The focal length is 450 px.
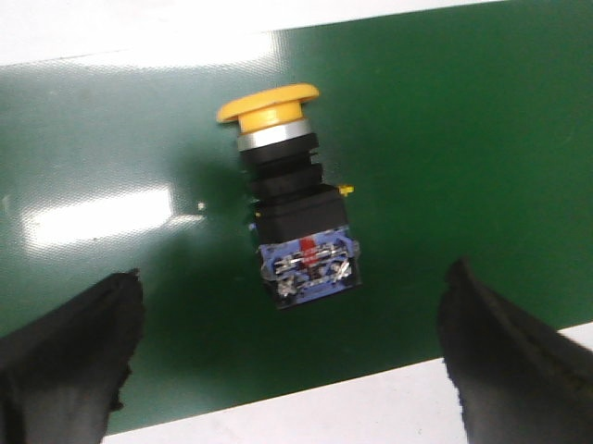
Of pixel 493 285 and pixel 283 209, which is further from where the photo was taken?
pixel 493 285

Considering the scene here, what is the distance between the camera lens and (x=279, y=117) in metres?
0.167

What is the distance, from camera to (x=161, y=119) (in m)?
0.183

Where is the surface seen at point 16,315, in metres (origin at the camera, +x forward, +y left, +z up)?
(0.178, 0.109, -0.045)

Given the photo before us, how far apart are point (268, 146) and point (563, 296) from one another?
0.155 metres

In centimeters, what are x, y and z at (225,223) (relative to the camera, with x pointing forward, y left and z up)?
(18.8, 3.0, -0.9)

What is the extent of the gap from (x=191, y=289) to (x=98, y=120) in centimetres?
7.7

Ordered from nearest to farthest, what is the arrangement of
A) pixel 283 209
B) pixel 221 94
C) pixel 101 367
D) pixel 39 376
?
pixel 39 376
pixel 101 367
pixel 283 209
pixel 221 94

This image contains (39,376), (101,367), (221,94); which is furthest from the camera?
(221,94)

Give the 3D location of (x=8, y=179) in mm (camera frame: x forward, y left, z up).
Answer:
(177, 111, 8)

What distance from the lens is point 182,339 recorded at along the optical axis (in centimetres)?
18.8

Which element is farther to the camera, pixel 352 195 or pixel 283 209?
pixel 352 195

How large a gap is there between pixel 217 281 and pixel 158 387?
4.9 cm

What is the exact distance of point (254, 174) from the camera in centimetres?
18.9

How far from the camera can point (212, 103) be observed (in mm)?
186

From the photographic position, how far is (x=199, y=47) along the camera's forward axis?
0.606 feet

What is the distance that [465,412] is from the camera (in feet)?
0.317

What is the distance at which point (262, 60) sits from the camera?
0.188 metres

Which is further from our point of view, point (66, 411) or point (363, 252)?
point (363, 252)

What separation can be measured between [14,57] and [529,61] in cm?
21.5

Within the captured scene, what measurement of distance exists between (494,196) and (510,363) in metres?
0.138

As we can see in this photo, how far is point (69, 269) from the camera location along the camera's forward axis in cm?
18.1

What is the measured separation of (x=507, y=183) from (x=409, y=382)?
0.328ft
